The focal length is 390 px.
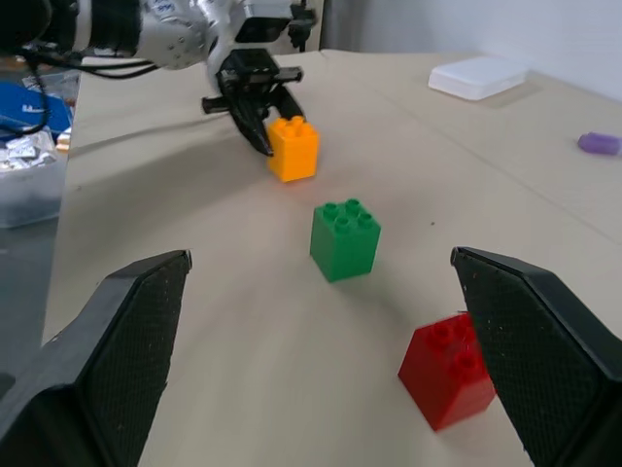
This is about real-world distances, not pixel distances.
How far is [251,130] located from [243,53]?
69 mm

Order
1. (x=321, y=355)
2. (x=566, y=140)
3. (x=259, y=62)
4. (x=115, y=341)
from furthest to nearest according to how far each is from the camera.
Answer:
(x=566, y=140) → (x=259, y=62) → (x=321, y=355) → (x=115, y=341)

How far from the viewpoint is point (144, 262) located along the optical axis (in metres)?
0.09

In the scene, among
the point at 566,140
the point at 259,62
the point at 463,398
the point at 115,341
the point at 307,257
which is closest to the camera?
the point at 115,341

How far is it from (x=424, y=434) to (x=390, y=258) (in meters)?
0.12

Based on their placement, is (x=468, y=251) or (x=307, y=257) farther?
(x=307, y=257)

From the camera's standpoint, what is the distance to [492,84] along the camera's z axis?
0.55m

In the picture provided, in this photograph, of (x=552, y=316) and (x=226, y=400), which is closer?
(x=552, y=316)

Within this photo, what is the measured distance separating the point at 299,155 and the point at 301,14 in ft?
0.42

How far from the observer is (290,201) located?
0.31 meters

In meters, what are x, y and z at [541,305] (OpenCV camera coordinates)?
(0.043, 0.013, 0.068)

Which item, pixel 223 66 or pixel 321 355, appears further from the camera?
pixel 223 66

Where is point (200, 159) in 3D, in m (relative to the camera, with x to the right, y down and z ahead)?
(-0.098, -0.068, 0.358)

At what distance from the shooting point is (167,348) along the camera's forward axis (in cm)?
8.5

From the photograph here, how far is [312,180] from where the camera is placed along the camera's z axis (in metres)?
0.34

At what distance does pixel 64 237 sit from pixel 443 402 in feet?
0.82

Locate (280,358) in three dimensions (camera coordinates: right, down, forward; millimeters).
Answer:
(-13, 65, 197)

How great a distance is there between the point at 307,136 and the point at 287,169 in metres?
0.03

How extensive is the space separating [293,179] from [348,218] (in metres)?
0.11

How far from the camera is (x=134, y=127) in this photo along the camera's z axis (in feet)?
1.30

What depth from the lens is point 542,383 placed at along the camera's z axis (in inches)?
2.65

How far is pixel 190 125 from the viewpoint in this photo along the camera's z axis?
41.4 cm

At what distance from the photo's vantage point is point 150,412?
7.4cm
